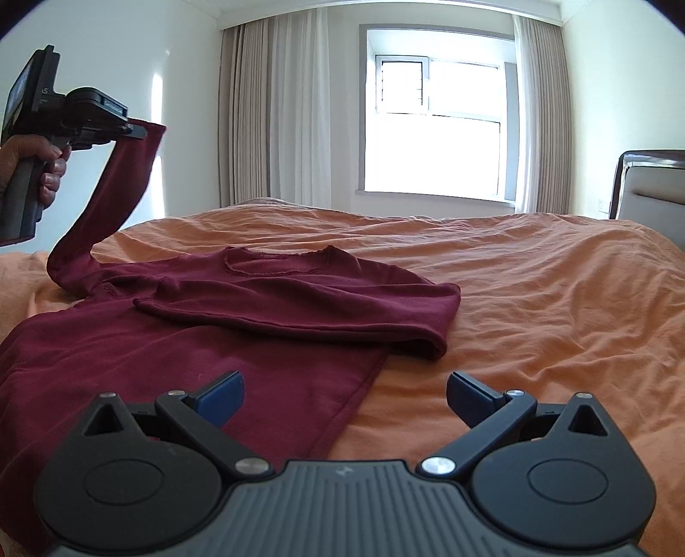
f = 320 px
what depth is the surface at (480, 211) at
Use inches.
101.7 inches from the camera.

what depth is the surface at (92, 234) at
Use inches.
13.2 inches from the camera.

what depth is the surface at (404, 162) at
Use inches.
121.4 inches from the camera.

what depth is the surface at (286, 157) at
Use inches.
104.6 inches from the camera.

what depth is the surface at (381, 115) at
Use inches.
116.5 inches from the camera.

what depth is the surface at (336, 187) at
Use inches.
107.9 inches from the camera.

